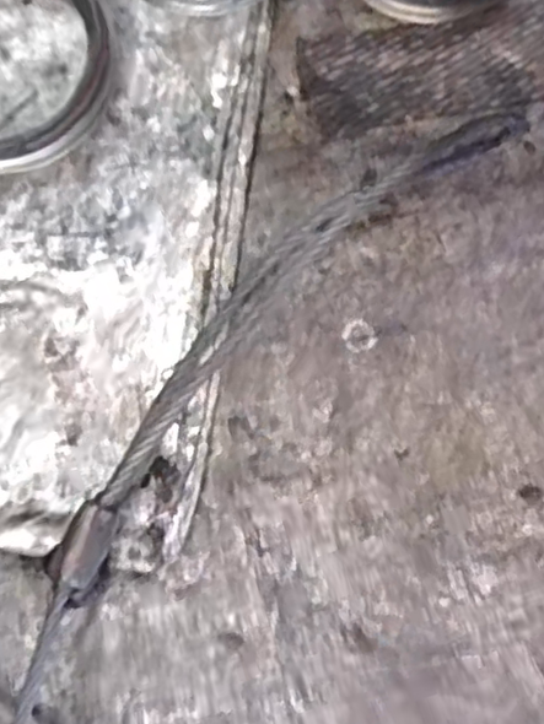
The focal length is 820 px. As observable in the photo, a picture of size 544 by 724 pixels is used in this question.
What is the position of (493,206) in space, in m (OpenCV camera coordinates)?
(0.150, -0.106, 0.549)

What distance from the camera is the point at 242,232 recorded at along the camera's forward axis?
54.9cm

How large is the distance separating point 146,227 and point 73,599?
242 millimetres

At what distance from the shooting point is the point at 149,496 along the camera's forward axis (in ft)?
1.709

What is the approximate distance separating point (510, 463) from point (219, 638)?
216 mm

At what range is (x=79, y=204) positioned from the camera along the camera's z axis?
552mm

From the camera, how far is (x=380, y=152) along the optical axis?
0.554 meters

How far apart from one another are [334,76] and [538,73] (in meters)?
0.140

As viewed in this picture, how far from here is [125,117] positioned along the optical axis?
1.854 ft

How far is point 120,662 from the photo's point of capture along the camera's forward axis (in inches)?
20.47

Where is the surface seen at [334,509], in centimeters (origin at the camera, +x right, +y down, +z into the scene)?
(4.0, 9.5, 53.2)

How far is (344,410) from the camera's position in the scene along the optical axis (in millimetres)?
537

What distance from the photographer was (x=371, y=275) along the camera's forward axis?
54.8 cm

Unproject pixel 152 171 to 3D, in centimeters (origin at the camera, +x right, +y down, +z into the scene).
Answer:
(-8.2, -13.2, 56.0)

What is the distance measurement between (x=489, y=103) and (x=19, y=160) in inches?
12.65

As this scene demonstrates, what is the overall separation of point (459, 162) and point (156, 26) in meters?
0.233

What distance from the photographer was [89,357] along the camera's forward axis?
0.547 metres

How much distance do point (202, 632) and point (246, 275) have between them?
0.754ft
